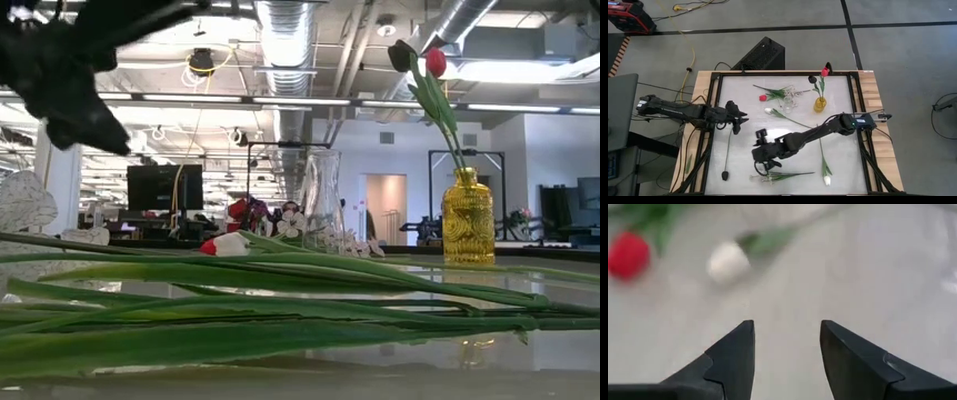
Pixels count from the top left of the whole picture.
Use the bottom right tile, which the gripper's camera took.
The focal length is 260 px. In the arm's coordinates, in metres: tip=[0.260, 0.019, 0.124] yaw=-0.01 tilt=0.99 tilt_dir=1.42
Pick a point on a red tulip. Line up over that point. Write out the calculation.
Red tulip: at (627, 255)
Where the gripper would land: (744, 398)
Offset right in the image ~ -0.118 m
Offset up in the image ~ 0.115 m
Image right, in the arm's axes = (cos(yaw), sin(yaw)) = (cos(-0.01), sin(-0.01)) = (1.000, -0.010)
Image up, in the arm's axes = (-sin(yaw), cos(yaw)) = (0.010, 1.000)
Move = offset right * image right + offset up * image up = -0.118 * (1.000, -0.010) + 0.115 * (0.010, 1.000) = (-0.117, 0.116) m
Goal = tip + move = (0.260, 0.019) + (-0.117, 0.116) = (0.143, 0.135) m
Distance to move = sqrt((-0.117)**2 + 0.116**2) = 0.165 m
Lined up before the move (within 0.02 m)? 0.165 >= 0.02, so no
